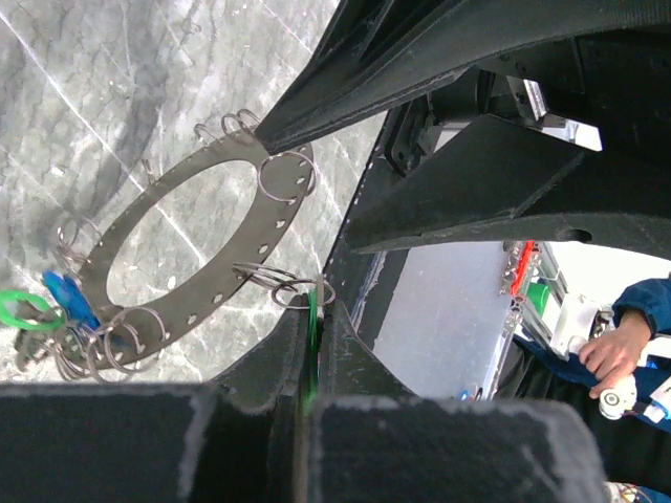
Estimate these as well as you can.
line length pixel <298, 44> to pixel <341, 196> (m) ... 0.131
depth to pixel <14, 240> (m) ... 0.227
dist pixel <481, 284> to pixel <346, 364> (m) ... 0.640
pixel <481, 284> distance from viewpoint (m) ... 0.689
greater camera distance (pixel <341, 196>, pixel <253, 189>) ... pixel <341, 196>
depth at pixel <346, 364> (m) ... 0.089
